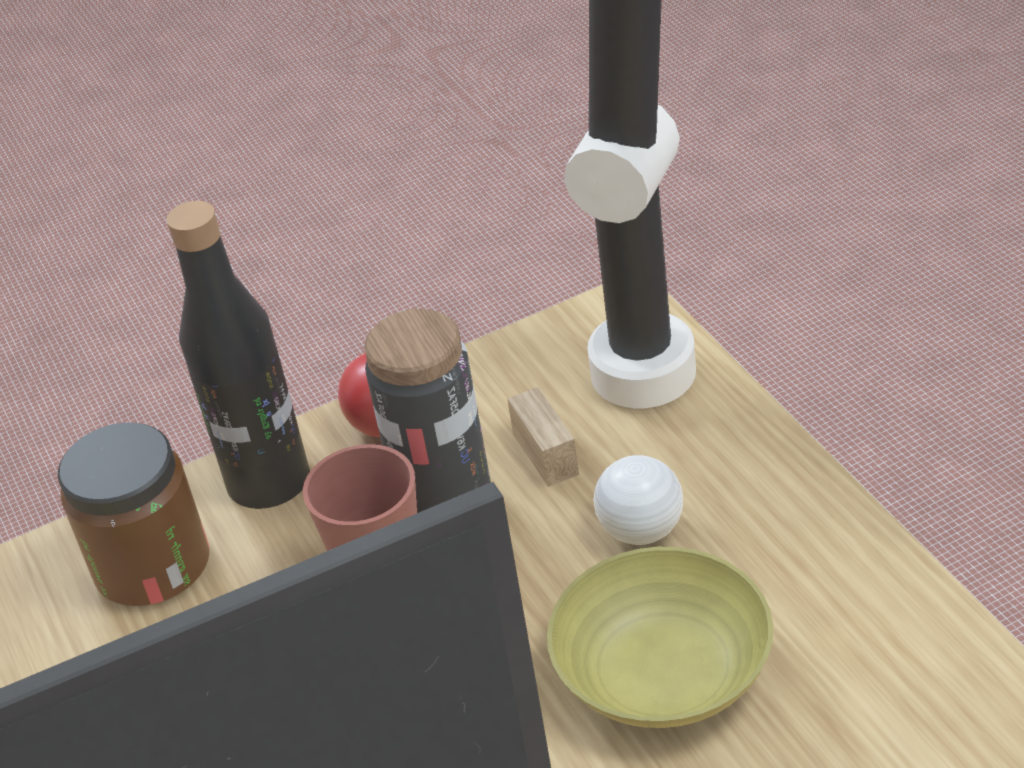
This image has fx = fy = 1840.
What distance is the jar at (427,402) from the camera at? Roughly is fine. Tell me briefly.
1145 mm.

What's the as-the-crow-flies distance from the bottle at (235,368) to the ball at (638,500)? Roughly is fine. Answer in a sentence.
I get 273 mm.

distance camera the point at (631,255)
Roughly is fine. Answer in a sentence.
Its depth is about 1226 mm.

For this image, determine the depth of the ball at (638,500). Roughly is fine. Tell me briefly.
Estimated at 1166 mm.

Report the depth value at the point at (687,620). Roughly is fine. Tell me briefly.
Somewhere near 1146 mm.

